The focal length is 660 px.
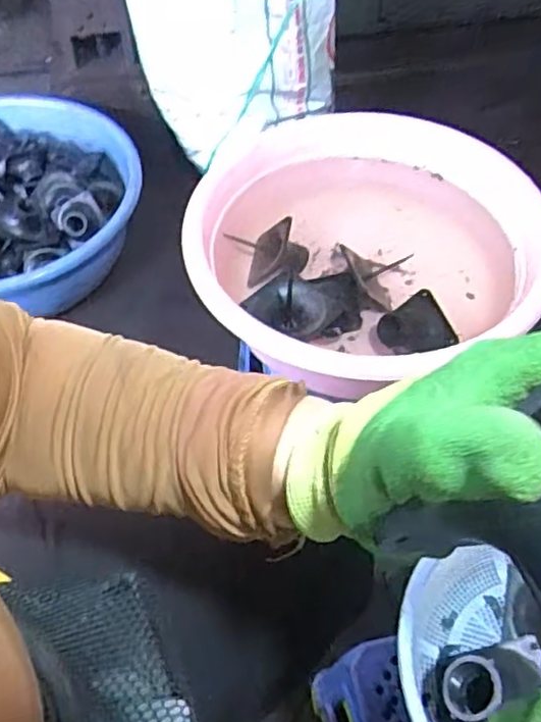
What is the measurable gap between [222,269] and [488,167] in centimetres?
38.0

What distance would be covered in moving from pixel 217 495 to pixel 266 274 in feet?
1.900

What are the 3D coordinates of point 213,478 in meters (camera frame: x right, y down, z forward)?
(-0.023, 0.048, 0.267)

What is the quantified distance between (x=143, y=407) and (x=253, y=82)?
4.207 feet

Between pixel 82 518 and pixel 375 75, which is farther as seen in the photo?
pixel 375 75

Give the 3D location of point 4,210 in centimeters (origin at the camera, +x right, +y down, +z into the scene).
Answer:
(-52.8, -29.8, 130.1)

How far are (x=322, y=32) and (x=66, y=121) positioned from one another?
24.16 inches

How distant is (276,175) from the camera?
91.3 centimetres

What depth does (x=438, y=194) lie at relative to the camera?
90.2 cm

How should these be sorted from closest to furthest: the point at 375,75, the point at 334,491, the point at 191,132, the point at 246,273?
the point at 334,491 → the point at 246,273 → the point at 191,132 → the point at 375,75

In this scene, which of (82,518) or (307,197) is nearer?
(82,518)

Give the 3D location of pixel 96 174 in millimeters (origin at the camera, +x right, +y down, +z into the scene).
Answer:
(-397, -424, 1498)

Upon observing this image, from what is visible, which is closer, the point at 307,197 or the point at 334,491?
the point at 334,491

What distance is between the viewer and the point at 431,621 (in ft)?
1.856

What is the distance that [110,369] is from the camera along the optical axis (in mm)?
307

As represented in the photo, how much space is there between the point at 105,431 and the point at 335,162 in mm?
734

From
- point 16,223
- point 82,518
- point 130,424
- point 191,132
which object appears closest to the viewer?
point 130,424

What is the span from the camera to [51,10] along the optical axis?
58.84 inches

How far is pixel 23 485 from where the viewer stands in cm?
31.8

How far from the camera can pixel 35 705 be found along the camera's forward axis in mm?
202

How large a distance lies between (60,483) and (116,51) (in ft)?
4.818

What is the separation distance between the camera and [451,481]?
0.174 metres

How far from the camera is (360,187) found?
94.0 centimetres
